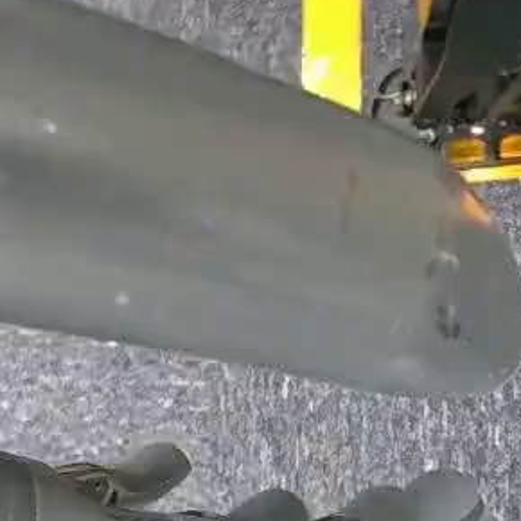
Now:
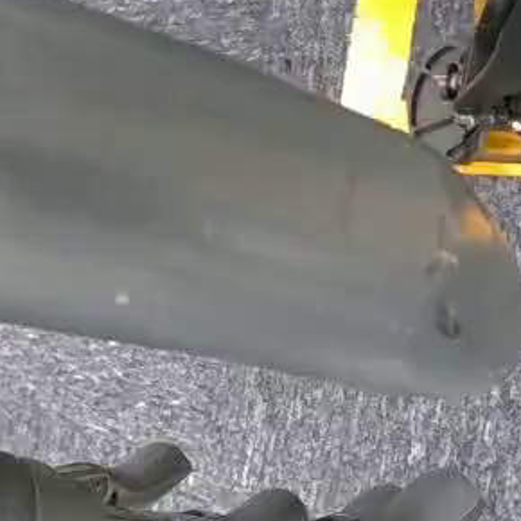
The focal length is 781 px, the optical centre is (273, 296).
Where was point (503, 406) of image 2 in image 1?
[509, 408]
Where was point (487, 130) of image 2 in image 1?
[448, 140]
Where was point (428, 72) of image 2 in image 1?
[382, 96]
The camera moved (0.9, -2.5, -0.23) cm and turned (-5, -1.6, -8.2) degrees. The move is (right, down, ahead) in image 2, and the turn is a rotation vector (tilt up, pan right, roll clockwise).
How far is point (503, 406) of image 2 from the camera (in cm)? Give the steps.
Same point in image 1: (509, 408)
Lens distortion: small
Without the rotation = (509, 408) rotated by (5, 1.6, 8.2) degrees = (517, 374)
Shift in y = 374 - 406 = -32 px
Pixels from centre = 374 - 296 = 78 px
Depth = (focal length × move down - pixels from centre × move ahead) / shift = (781 × (-2.5) - 78 × (-0.23)) / (-32) = (-1952.5 - (-17.94)) / (-32) = -1934.56 / (-32) = 60.5 cm
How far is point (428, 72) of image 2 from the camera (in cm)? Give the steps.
Same point in image 1: (382, 96)
Lens distortion: small
Without the rotation = (382, 96) rotated by (5, 1.6, 8.2) degrees = (441, 41)
Shift in y = 41 - 72 = -31 px
Pixels from centre = 41 - 296 = -255 px
Depth = (focal length × move down - pixels from centre × move ahead) / shift = (781 × (-2.5) - (-255) × (-0.23)) / (-31) = (-1952.5 - 58.65) / (-31) = -2011.15 / (-31) = 64.9 cm
